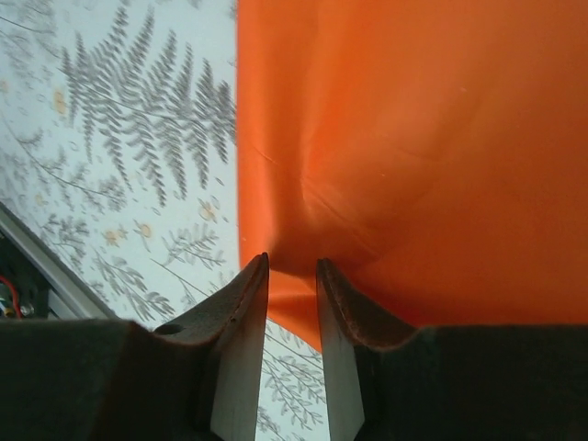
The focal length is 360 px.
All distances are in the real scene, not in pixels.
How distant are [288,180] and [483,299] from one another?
8.6cm

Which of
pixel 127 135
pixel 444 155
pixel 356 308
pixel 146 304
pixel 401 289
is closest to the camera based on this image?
pixel 356 308

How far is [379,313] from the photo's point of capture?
0.088m

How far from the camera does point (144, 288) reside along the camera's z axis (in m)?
0.242

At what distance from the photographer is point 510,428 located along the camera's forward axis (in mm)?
29

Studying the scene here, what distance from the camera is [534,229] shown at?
0.371ft

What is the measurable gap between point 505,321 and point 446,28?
0.324 feet

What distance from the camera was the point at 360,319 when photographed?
0.083 metres

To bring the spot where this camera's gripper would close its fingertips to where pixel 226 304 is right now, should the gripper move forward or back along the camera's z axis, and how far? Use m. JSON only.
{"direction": "back", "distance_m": 0.056}

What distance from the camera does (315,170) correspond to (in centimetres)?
14.4

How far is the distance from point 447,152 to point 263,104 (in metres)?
0.074

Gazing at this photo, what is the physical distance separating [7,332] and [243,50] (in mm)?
141

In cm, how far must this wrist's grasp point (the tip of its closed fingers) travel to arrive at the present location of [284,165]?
4.1

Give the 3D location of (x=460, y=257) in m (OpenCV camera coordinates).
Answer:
(0.058, 0.014, 0.126)

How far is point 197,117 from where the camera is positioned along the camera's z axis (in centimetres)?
17.8

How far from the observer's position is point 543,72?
101 millimetres

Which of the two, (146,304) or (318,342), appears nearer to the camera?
(318,342)

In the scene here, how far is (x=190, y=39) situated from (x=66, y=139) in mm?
138

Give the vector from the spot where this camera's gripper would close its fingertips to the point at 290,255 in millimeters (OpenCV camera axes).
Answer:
(-1, -3, 12)

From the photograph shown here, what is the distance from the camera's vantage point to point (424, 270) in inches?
5.26

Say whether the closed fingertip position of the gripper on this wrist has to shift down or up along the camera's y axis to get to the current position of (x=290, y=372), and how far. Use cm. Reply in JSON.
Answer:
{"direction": "down", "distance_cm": 6.1}

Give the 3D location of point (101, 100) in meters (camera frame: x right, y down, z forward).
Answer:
(-0.117, -0.071, 0.215)

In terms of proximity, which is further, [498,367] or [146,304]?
[146,304]

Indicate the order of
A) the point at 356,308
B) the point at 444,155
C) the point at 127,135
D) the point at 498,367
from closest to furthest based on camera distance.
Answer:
the point at 498,367 → the point at 356,308 → the point at 444,155 → the point at 127,135

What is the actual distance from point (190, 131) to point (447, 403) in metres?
0.176

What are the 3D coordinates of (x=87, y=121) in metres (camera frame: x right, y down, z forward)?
(-0.132, -0.062, 0.228)

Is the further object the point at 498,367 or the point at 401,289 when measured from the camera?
the point at 401,289
